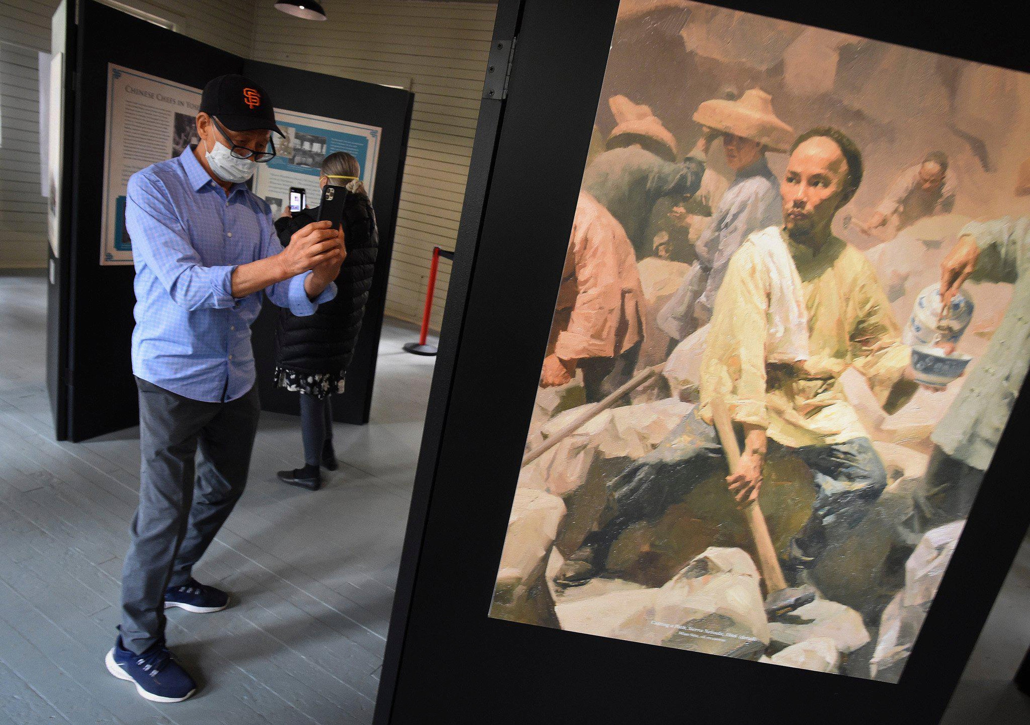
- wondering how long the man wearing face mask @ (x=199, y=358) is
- 1.60 metres
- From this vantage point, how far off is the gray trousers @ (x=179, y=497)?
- 1.96 metres
